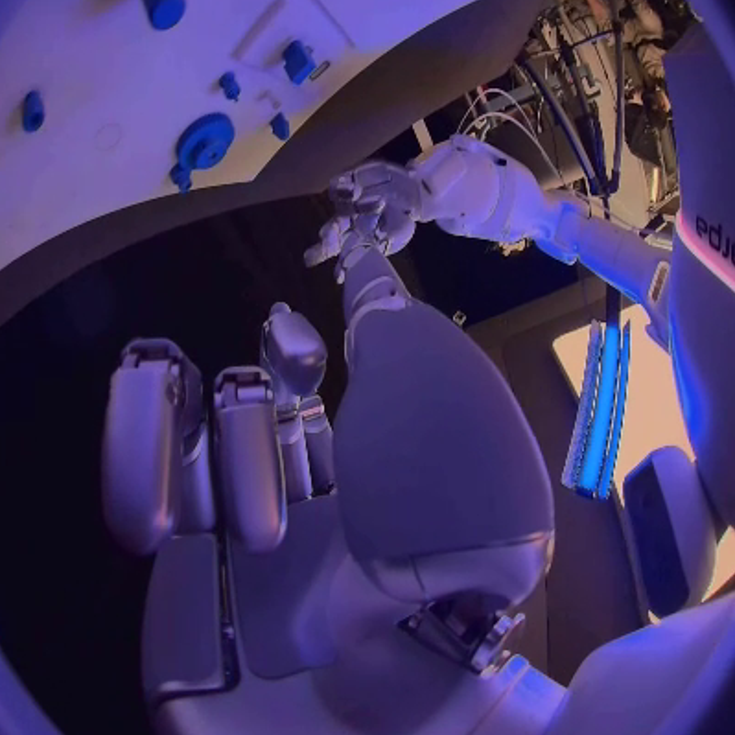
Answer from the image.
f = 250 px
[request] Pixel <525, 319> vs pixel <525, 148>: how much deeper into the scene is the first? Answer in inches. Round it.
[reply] 61 inches.
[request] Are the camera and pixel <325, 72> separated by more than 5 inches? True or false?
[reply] True.
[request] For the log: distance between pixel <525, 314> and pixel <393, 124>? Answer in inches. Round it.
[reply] 110 inches.
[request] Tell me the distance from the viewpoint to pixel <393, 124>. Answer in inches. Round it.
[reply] 18 inches.
